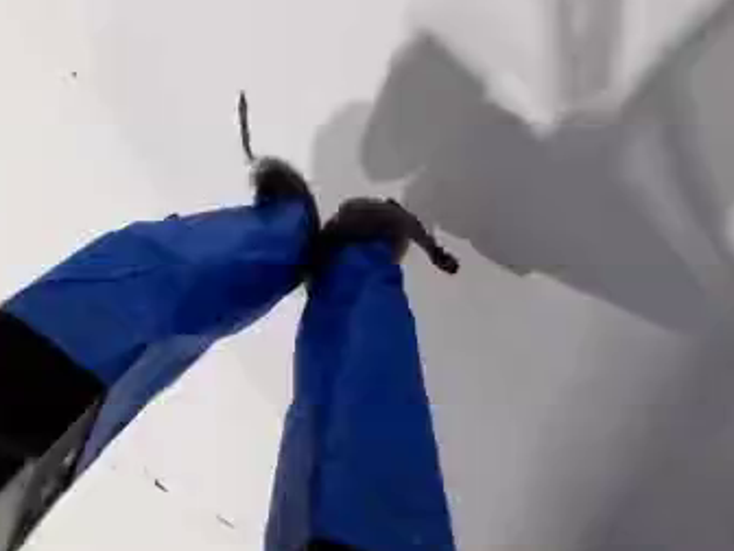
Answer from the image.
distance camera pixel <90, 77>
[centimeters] 22.0 cm
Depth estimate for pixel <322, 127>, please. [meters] 0.184 m
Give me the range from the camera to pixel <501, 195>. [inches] 6.5 in
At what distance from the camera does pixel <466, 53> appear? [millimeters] 163 mm
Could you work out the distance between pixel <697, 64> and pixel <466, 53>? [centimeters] 3.5 cm
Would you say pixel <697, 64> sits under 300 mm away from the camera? yes
